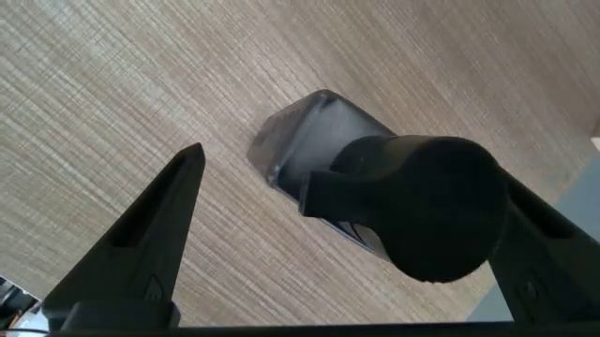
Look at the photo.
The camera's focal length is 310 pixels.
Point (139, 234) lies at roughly 8.5 centimetres from the camera.
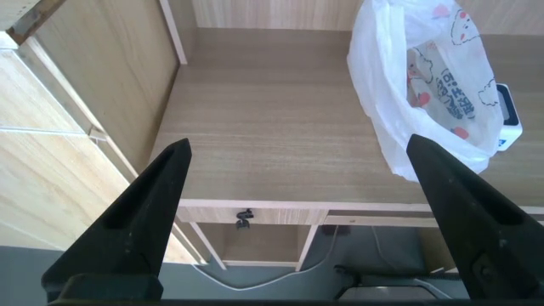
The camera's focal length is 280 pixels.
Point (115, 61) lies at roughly 40.3 centimetres from the camera.
